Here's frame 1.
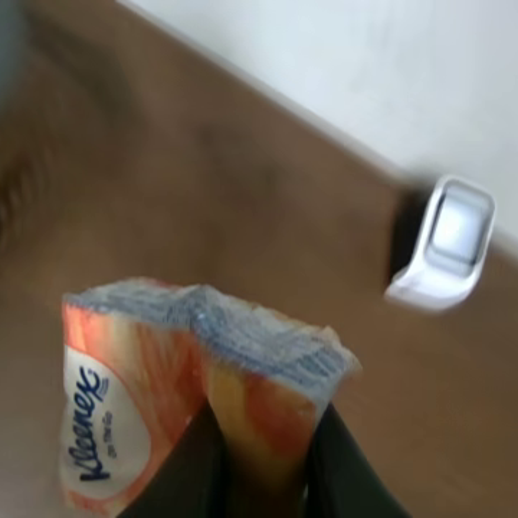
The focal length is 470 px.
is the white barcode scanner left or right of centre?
right
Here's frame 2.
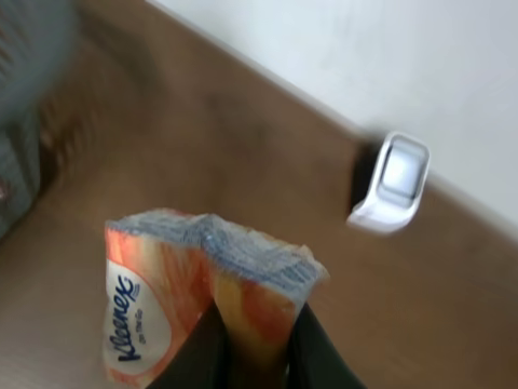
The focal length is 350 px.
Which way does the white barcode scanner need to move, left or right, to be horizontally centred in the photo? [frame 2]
left
